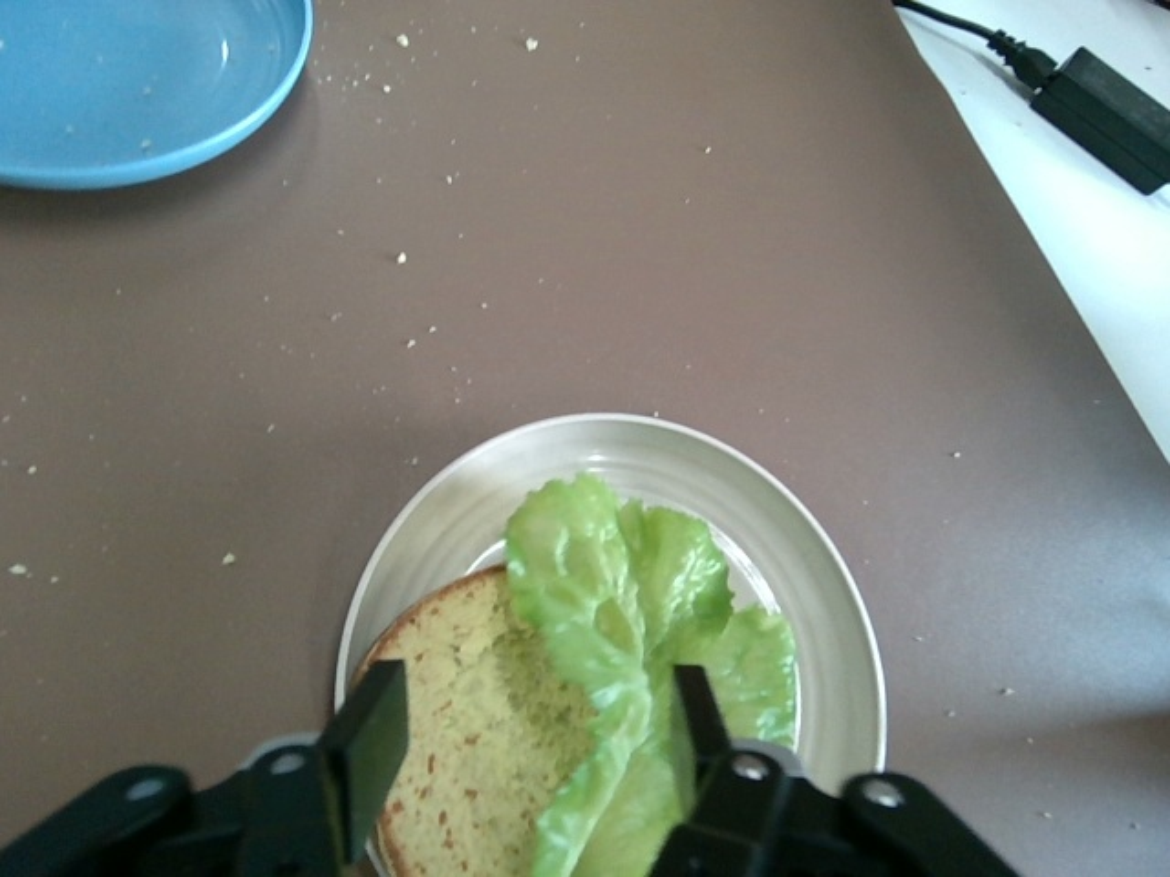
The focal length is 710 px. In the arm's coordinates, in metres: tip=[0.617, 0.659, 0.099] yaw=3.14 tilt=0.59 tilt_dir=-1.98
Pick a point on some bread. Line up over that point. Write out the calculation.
Bread: pixel (501, 739)
Going straight down, the gripper lands at: (501, 715)
Gap right in the image ≈ 0.001 m
Gap up in the image ≈ -0.007 m
Image right, in the arm's axes = (cos(yaw), sin(yaw)) = (cos(3.14), sin(3.14)) = (-1.000, 0.002)
Image up, in the arm's axes = (-sin(yaw), cos(yaw)) = (-0.002, -1.000)
Move = gap right · image right + gap up · image up = 0.001 · (-1.000, 0.002) + (-0.007) · (-0.002, -1.000) = (-0.001, 0.007) m
Target = tip + move = (0.617, 0.659) + (-0.001, 0.007) = (0.616, 0.666) m
Distance to move = √((-0.001)² + 0.007²) = 0.007 m
Lined up before moving (within 0.02 m)? 0.007 < 0.02, so yes
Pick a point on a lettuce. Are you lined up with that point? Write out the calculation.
Lettuce: pixel (618, 583)
Going straight down, the gripper lands at: (501, 715)
Gap right in the image ≈ 0.037 m
Gap up in the image ≈ 0.041 m
Image right, in the arm's axes = (cos(yaw), sin(yaw)) = (cos(3.14), sin(3.14)) = (-1.000, 0.002)
Image up, in the arm's axes = (-sin(yaw), cos(yaw)) = (-0.002, -1.000)
Move = gap right · image right + gap up · image up = 0.037 · (-1.000, 0.002) + 0.041 · (-0.002, -1.000) = (-0.037, -0.041) m
Target = tip + move = (0.617, 0.659) + (-0.037, -0.041) = (0.580, 0.618) m
Distance to move = √((-0.037)² + (-0.041)²) = 0.055 m
Lined up (within 0.02 m)? 0.055 ≥ 0.02, so no
